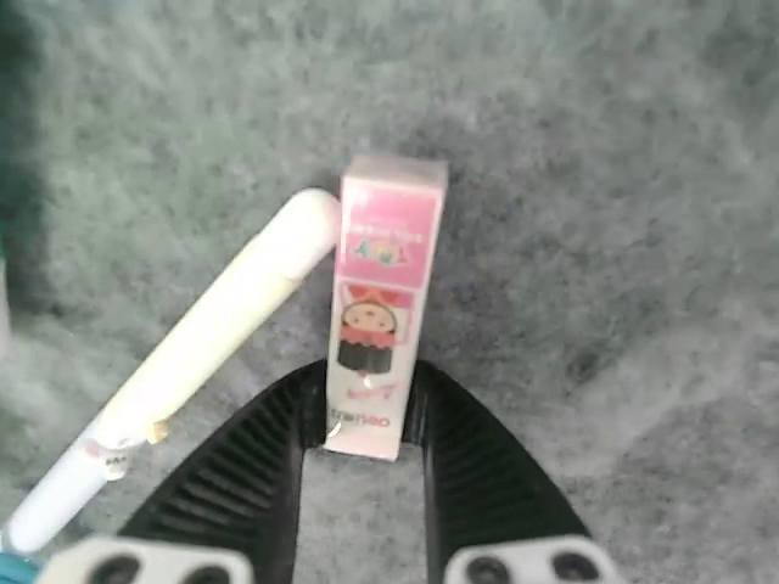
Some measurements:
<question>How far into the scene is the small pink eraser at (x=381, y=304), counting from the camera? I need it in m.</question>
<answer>Its depth is about 0.095 metres.</answer>
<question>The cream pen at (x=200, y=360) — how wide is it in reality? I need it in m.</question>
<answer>Best guess: 0.012 metres.</answer>
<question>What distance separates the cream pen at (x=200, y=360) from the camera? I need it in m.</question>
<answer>Somewhere near 0.109 metres.</answer>
